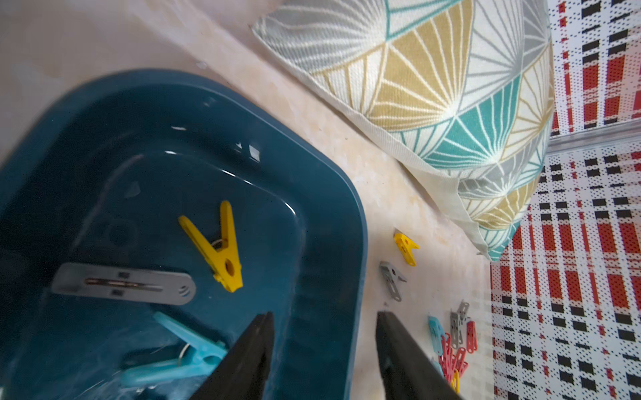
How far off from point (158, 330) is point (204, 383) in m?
0.093

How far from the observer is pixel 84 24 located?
0.122 m

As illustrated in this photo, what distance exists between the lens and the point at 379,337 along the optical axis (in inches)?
3.67

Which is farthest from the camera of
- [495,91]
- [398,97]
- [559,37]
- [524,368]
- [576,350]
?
[524,368]

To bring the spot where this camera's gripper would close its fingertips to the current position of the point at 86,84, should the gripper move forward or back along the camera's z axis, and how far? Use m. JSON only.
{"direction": "back", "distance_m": 0.023}

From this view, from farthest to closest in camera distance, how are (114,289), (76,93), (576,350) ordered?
(576,350)
(114,289)
(76,93)

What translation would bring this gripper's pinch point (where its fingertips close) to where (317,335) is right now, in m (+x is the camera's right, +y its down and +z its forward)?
(-0.005, 0.042, 0.066)

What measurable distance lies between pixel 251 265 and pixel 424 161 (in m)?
0.177

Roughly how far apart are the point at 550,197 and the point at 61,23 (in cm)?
95.6

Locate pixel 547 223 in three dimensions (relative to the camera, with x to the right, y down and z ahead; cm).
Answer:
(63.2, 6.8, 63.6)

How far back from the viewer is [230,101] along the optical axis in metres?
0.106

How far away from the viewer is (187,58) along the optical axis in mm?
155

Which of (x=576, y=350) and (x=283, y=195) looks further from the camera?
(x=576, y=350)

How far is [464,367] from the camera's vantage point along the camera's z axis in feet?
1.346

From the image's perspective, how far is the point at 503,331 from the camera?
62.6cm

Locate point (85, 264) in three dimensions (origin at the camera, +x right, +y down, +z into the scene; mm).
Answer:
(-109, 29, 103)

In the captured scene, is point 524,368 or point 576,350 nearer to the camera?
point 576,350

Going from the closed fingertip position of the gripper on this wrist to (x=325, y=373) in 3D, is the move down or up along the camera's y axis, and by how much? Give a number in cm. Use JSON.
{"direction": "down", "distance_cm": 5.7}

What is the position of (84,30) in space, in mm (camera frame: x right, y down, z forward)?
(-129, -85, 122)

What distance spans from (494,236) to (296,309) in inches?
11.64

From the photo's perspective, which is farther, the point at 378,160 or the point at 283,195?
the point at 378,160

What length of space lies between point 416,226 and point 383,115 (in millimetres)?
246

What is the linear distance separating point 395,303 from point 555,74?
0.622m

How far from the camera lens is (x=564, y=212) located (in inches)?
24.33

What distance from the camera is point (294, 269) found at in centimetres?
18.9

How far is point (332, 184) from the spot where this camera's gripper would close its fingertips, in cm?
8.8

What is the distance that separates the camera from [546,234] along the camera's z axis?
0.631 meters
